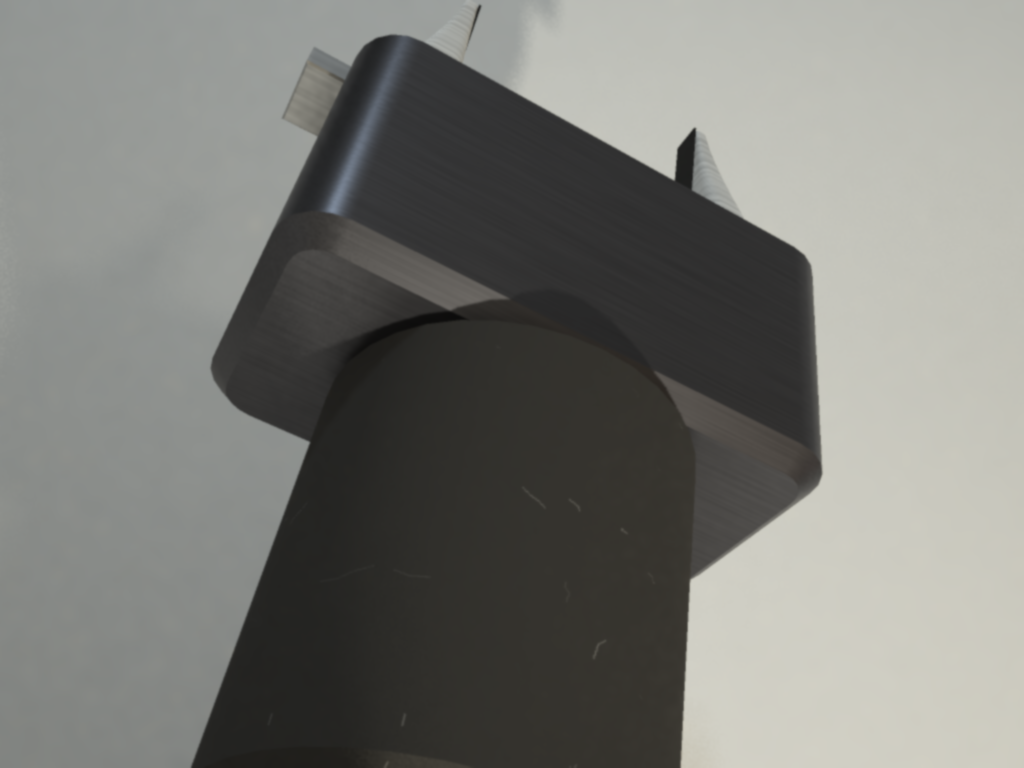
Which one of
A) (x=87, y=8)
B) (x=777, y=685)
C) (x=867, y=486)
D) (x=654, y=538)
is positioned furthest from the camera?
(x=87, y=8)

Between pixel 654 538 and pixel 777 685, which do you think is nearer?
pixel 654 538

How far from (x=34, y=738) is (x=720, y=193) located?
0.788 feet

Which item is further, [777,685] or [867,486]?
[867,486]

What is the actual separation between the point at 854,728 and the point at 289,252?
0.733 ft

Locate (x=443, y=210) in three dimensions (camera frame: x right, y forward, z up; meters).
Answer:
(-0.011, 0.176, 0.028)

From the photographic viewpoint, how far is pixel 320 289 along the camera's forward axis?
0.560ft

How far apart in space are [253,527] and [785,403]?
21.3cm

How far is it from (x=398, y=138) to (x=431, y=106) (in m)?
0.013

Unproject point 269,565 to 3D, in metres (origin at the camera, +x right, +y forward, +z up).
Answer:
(-0.035, 0.155, -0.026)

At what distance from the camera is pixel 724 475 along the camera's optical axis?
189mm

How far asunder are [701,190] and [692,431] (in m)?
0.091

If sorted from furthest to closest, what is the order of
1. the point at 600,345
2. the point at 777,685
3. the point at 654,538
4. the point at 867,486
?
the point at 867,486
the point at 777,685
the point at 600,345
the point at 654,538

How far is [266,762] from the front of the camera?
0.124 m

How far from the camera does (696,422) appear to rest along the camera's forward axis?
18.1 cm

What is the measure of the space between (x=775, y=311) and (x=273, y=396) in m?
0.094

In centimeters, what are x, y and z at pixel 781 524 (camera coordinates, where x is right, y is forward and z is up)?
(8.7, 34.9, -4.5)

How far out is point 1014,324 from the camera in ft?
1.328

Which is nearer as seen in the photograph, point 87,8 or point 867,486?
point 867,486

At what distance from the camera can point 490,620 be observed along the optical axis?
131 mm

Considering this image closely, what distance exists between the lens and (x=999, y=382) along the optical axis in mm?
387

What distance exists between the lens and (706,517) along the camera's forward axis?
7.81 inches

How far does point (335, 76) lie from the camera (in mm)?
214
